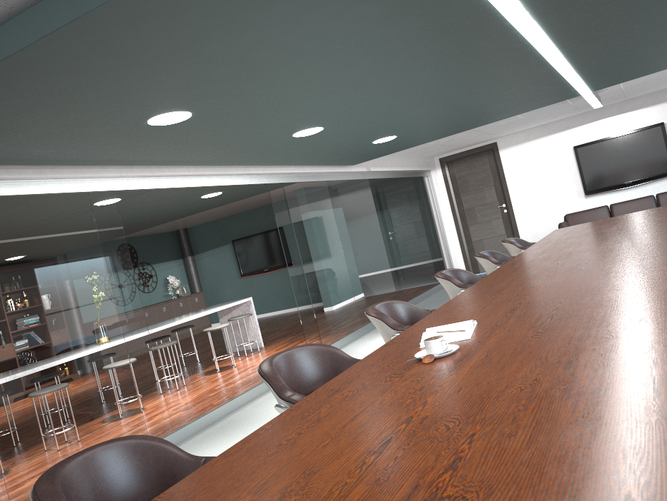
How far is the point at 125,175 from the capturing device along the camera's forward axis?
4512mm

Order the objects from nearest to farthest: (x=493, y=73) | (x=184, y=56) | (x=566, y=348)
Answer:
(x=566, y=348)
(x=184, y=56)
(x=493, y=73)

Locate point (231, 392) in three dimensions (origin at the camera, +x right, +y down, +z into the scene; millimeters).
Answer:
(-961, 1340, 5920)

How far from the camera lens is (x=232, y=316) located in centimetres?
866

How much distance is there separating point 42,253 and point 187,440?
1.69 meters

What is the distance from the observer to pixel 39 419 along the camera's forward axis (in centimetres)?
365

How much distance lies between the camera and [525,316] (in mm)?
2282

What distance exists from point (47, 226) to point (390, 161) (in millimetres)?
5938

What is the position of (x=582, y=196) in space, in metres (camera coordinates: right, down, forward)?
(3.99, -0.86, 9.96)

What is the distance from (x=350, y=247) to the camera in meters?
7.62

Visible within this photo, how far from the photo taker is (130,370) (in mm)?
4297

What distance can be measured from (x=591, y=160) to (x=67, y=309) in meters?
8.31

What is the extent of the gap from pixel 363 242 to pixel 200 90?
16.4 ft

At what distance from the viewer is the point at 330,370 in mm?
2538

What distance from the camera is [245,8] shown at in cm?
225

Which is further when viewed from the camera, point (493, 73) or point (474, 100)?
point (474, 100)

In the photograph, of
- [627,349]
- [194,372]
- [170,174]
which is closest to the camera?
[627,349]

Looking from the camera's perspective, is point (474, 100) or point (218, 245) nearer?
point (474, 100)

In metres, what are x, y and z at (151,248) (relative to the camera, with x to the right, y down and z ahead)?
(-3.74, -0.05, 12.87)

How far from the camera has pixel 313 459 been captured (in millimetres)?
1308

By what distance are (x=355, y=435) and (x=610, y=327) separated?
88 centimetres

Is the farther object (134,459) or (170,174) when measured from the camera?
(170,174)

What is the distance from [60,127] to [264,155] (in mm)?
2480
